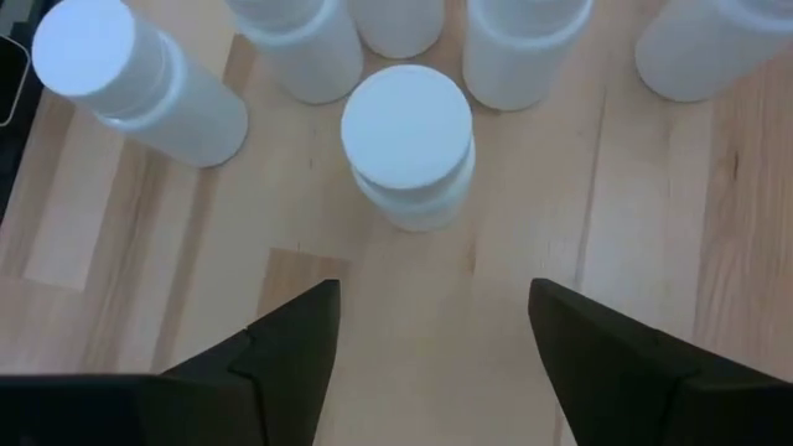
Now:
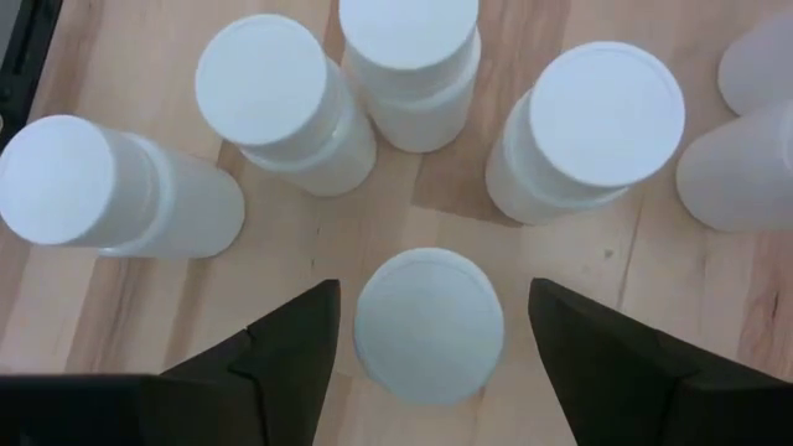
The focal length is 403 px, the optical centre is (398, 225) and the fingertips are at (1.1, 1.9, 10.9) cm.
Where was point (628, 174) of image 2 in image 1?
out of view
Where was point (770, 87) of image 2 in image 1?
out of view
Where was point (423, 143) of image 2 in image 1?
[404, 43]
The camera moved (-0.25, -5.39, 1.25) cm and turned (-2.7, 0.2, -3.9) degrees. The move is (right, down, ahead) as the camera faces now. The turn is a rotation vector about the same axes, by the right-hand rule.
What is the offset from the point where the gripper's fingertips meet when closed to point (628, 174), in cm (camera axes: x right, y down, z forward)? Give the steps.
Match in image 1: out of view, so can't triangulate
Depth ≈ 9.2 cm
Right of the camera = (x − centre x) × depth ÷ focal length = (628 − 398) × 9.2 ÷ 403 = 5.3 cm
Down from the camera = (y − centre y) × depth ÷ focal length = (174 − 225) × 9.2 ÷ 403 = -1.2 cm
From the fingertips = (right, down, depth) − fingertips = (5.3, -1.2, 9.2) − (1.1, 1.9, 10.9) = (4.2, -3.1, -1.7) cm
Would the fingertips close on that exact spot? no
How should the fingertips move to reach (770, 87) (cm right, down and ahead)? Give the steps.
Match in image 1: out of view, so can't triangulate
Depth ≈ 14.3 cm
Right of the camera = (x − centre x) × depth ÷ focal length = (770 − 398) × 14.3 ÷ 403 = 13.2 cm
Down from the camera = (y − centre y) × depth ÷ focal length = (87 − 225) × 14.3 ÷ 403 = -4.9 cm
From the fingertips = (right, down, depth) − fingertips = (13.2, -4.9, 14.3) − (1.1, 1.9, 10.9) = (12.1, -6.8, 3.4) cm
Would the fingertips close on that exact spot? no
